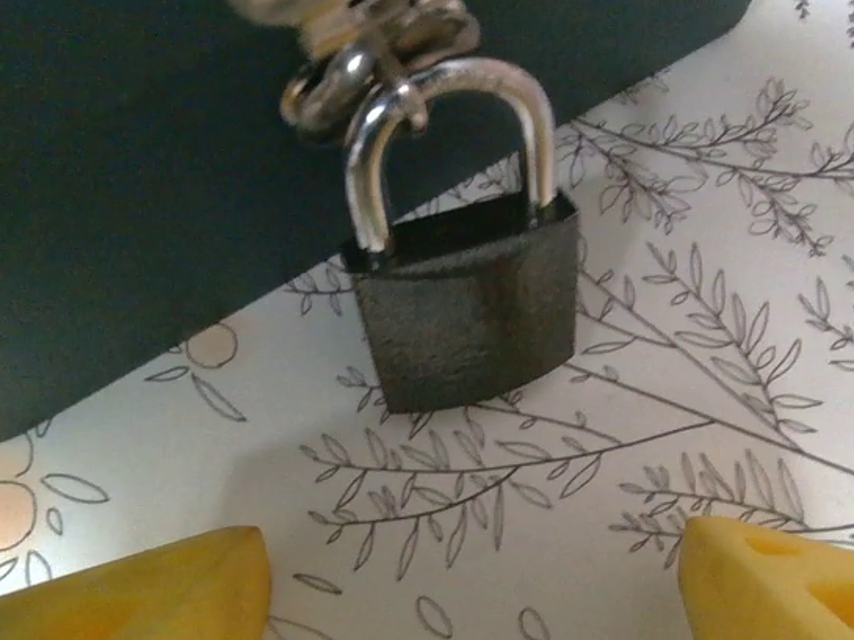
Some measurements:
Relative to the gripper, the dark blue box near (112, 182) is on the left.
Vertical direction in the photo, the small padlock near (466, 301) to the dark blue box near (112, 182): up.
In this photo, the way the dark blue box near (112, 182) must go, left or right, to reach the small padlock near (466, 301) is right.
